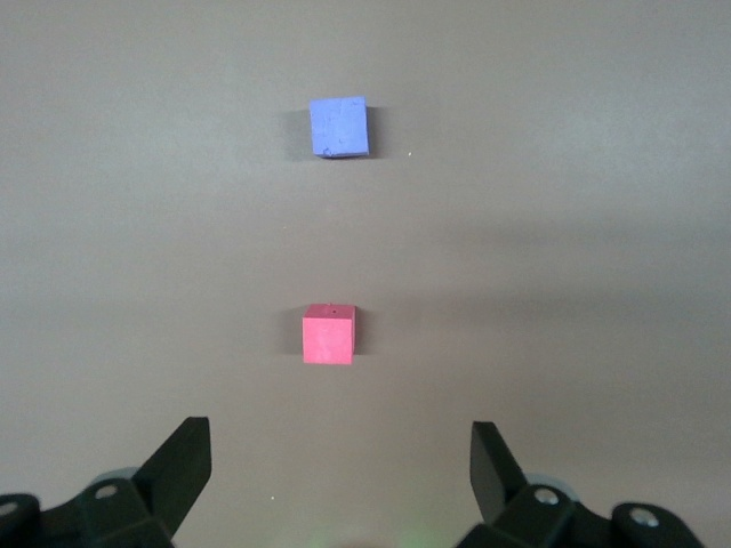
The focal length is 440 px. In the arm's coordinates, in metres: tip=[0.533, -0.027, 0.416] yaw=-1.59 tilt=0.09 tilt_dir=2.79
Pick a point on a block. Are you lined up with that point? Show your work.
Block: pixel (338, 119)
Spot straight below the gripper: (370, 270)
Error right in the picture ≈ -0.029 m
Error up in the picture ≈ 0.179 m
Picture right, in the arm's axes = (cos(yaw), sin(yaw)) = (cos(-1.59), sin(-1.59)) = (-0.019, -1.000)
Picture up, in the arm's axes = (-sin(yaw), cos(yaw)) = (1.000, -0.019)
Move = error right × picture right + error up × picture up = -0.029 × (-0.019, -1.000) + 0.179 × (1.000, -0.019) = (0.180, 0.026) m
New position = tip + move = (0.533, -0.027) + (0.180, 0.026) = (0.713, -0.001) m
Distance to move = √(0.180² + 0.026²) = 0.182 m
Lined up (within 0.02 m)? 0.182 ≥ 0.02, so no
